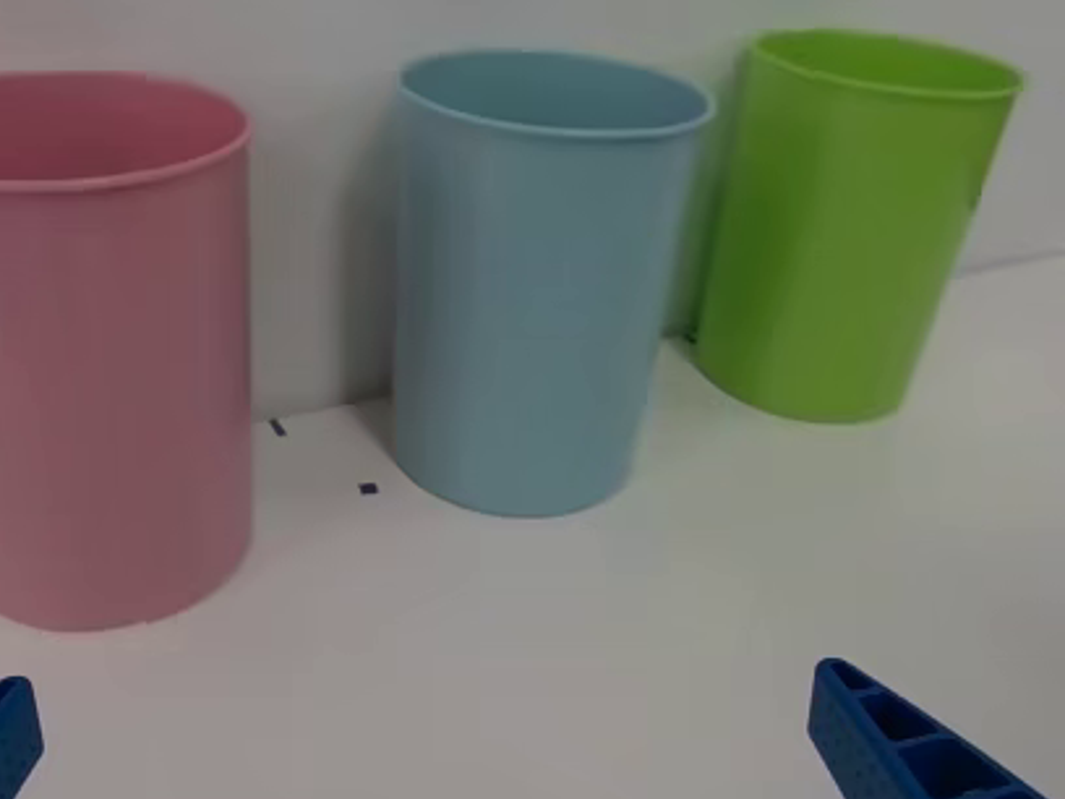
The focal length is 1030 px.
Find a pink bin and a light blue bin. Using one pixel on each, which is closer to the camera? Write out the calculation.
Pink bin: at (61, 356), depth ≈ 41.0 cm
Light blue bin: at (541, 288), depth ≈ 50.8 cm
Comparison: 41.0 < 50.8
Closer to the camera: pink bin
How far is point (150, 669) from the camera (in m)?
0.47
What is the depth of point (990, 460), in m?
0.66
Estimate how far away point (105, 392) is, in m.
0.42
